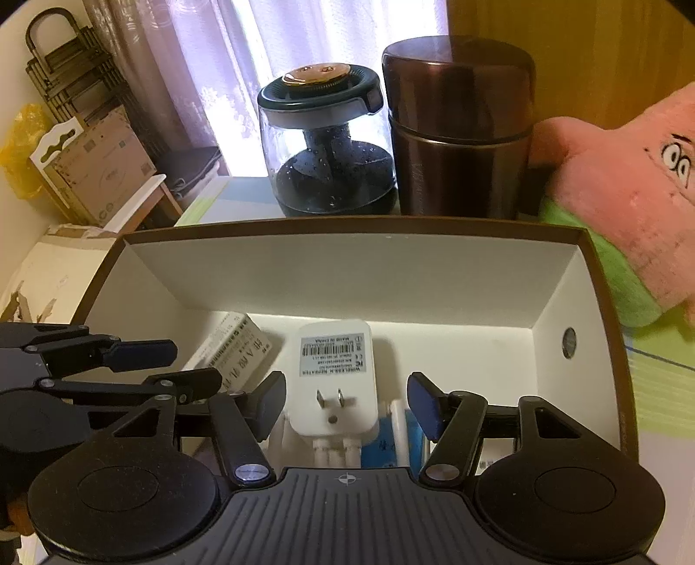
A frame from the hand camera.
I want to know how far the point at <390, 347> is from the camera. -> approx. 25.9 cm
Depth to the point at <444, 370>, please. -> approx. 24.0 cm
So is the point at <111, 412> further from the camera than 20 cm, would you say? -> no
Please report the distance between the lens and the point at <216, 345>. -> approx. 23.7 cm
